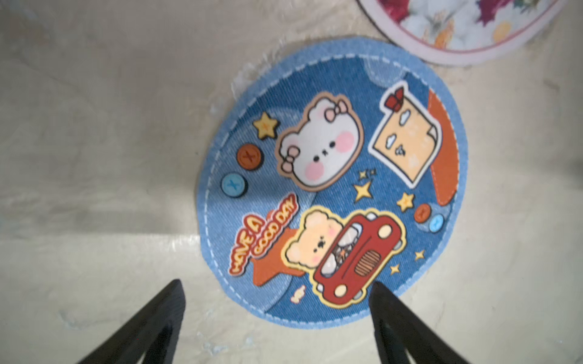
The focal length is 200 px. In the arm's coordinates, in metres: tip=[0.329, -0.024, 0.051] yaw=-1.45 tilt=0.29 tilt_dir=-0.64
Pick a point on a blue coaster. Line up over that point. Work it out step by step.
Blue coaster: pixel (332, 183)
Spot straight below the gripper: (274, 248)
Gap right in the picture: about 0.036 m
Gap up in the picture: about 0.038 m
Picture right, in the arm's axes = (cos(yaw), sin(yaw)) = (cos(-1.45), sin(-1.45)) = (0.121, -0.993)
Picture up, in the arm's axes = (-sin(yaw), cos(yaw)) = (0.993, 0.121)
Move = gap right * picture right + gap up * picture up = 0.036 * (0.121, -0.993) + 0.038 * (0.993, 0.121) = (0.042, -0.031) m
New position = tip + move = (0.329, -0.024) + (0.042, -0.031) = (0.371, -0.055) m
Length of the move = sqrt(0.042^2 + (-0.031)^2) = 0.052 m
Lined up before the move (within 0.02 m)? 0.052 >= 0.02, so no
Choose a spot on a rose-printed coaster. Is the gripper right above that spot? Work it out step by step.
Rose-printed coaster: pixel (452, 32)
Spot straight below the gripper: (274, 248)
Gap right in the picture: about 0.099 m
Gap up in the picture: about 0.116 m
Picture right, in the arm's axes = (cos(yaw), sin(yaw)) = (cos(-1.45), sin(-1.45)) = (0.121, -0.993)
Picture up, in the arm's axes = (-sin(yaw), cos(yaw)) = (0.993, 0.121)
Move = gap right * picture right + gap up * picture up = 0.099 * (0.121, -0.993) + 0.116 * (0.993, 0.121) = (0.127, -0.084) m
New position = tip + move = (0.329, -0.024) + (0.127, -0.084) = (0.456, -0.108) m
Length of the move = sqrt(0.127^2 + (-0.084)^2) = 0.152 m
Lined up (within 0.02 m)? 0.152 >= 0.02, so no
